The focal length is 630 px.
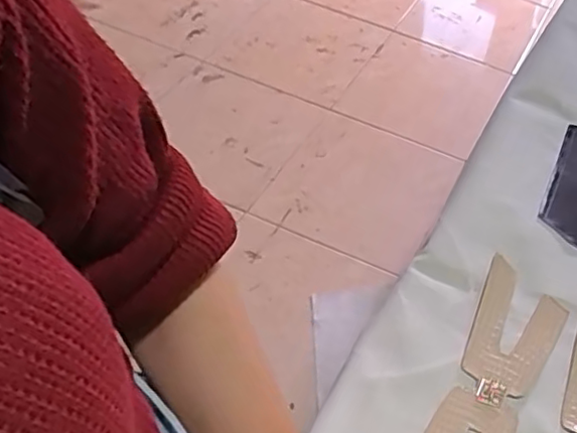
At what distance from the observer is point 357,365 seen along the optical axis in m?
0.490

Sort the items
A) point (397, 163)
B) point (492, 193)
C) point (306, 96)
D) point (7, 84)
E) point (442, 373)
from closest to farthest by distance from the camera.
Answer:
point (7, 84), point (442, 373), point (492, 193), point (397, 163), point (306, 96)

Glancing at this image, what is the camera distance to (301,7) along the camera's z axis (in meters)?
2.044

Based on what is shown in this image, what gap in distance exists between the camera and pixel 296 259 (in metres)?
1.448

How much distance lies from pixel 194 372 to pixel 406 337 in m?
0.206

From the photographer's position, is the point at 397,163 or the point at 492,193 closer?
the point at 492,193

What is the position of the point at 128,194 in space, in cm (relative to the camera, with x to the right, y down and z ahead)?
(-6.6, -0.9, 30.0)

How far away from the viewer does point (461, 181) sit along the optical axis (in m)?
0.592

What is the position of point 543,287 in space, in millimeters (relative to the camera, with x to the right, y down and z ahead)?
(218, 62, 508)

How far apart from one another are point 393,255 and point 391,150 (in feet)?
1.151

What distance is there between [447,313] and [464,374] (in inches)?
2.20

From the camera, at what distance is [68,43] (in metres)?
0.246

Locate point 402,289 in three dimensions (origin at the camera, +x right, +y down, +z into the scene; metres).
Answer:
(0.098, 0.063, 0.532)

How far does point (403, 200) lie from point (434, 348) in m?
1.047

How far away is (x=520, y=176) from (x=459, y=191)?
0.223 ft

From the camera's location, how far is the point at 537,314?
0.497m

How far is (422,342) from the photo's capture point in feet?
1.627

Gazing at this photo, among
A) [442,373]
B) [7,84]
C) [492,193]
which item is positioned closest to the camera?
[7,84]

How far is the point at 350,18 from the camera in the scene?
6.554 ft

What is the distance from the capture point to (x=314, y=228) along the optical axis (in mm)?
1471

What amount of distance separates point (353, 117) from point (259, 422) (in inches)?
56.35

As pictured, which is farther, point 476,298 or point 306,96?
point 306,96
